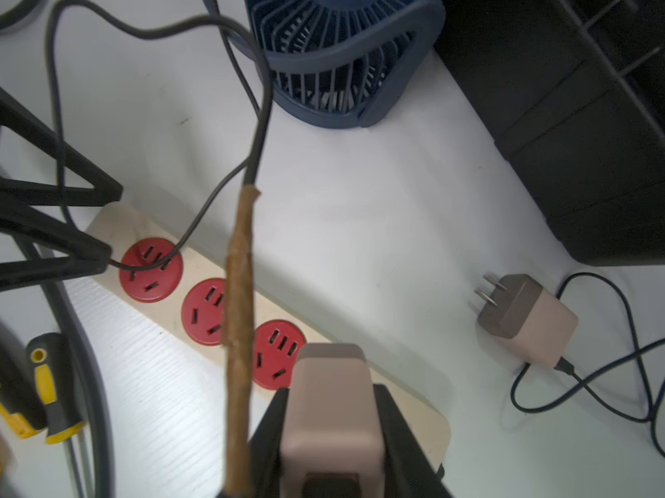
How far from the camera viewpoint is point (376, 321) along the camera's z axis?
206 mm

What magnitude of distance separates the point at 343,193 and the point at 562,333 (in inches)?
6.91

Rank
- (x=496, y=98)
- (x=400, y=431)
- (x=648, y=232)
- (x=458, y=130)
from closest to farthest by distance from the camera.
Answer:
1. (x=400, y=431)
2. (x=648, y=232)
3. (x=496, y=98)
4. (x=458, y=130)

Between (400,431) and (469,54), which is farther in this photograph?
(469,54)

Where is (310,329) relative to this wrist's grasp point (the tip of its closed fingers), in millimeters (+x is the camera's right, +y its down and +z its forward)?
(-13, -3, 79)

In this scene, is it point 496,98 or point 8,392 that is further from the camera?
point 496,98

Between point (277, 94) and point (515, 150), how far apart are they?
0.190m

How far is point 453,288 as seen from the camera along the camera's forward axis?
0.216m

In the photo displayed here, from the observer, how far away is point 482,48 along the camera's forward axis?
201 mm

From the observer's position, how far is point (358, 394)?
0.261 feet

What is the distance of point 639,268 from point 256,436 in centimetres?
31.8

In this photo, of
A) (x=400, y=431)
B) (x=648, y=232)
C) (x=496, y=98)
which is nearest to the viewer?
(x=400, y=431)

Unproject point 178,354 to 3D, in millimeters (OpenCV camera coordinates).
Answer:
(-106, 67, 190)

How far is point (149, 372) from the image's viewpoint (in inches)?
7.37

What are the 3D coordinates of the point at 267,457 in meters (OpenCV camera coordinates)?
(-0.015, 0.046, 0.066)

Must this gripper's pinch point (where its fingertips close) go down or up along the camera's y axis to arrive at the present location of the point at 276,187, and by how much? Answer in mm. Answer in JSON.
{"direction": "up", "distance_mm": 94}

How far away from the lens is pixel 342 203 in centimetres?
21.8

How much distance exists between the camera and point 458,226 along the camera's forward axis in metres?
0.224

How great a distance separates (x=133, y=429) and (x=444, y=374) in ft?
0.701

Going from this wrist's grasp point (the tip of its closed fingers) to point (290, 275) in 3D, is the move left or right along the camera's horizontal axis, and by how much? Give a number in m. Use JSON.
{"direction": "left", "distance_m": 0.030}

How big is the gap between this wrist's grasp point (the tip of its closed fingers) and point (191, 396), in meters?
0.138

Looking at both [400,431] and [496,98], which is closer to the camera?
[400,431]

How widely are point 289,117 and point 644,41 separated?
7.90 inches

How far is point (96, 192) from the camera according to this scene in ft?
0.482

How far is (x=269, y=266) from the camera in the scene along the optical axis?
205mm

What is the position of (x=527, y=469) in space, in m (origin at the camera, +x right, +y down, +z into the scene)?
(0.136, 0.144, 0.200)

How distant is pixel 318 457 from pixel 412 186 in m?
0.196
